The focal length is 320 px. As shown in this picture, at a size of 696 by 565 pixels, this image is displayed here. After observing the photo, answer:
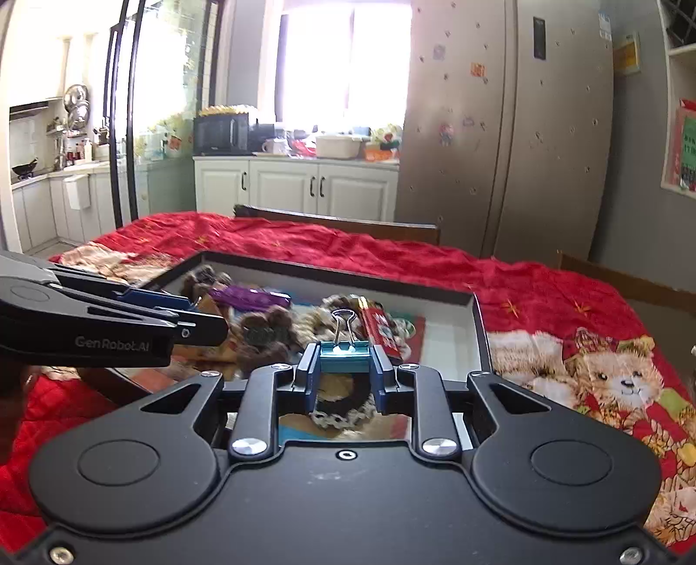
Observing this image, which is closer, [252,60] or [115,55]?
[115,55]

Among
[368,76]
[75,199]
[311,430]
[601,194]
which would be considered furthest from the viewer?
[75,199]

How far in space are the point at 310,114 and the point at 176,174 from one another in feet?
3.377

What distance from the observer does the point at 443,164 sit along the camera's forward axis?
120.3 centimetres

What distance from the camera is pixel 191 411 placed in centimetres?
6.4

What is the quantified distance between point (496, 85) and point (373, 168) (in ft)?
2.581

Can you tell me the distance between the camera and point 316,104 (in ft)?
6.640

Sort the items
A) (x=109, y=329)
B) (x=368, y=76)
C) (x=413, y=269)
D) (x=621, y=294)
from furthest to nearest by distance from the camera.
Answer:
(x=368, y=76) → (x=621, y=294) → (x=413, y=269) → (x=109, y=329)

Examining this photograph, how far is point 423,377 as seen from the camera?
0.295 feet

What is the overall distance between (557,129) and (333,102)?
4.839 ft

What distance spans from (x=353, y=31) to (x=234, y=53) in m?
0.900

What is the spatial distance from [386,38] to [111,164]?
186.6cm

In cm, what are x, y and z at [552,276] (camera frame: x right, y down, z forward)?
(33.0, 0.4, 44.4)

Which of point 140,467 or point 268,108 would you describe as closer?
point 140,467

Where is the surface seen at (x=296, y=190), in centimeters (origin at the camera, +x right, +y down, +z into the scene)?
(-27.8, -47.5, 179.4)

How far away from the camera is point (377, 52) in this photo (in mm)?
1767

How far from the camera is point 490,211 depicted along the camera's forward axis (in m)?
1.213

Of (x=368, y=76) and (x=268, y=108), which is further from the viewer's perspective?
(x=268, y=108)

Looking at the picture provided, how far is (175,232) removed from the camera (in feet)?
1.705

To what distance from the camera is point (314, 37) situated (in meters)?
1.836

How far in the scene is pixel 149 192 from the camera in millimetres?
1824

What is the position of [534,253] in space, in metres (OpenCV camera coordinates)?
(0.799, -0.084, 1.209)

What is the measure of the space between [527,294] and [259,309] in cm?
34.3
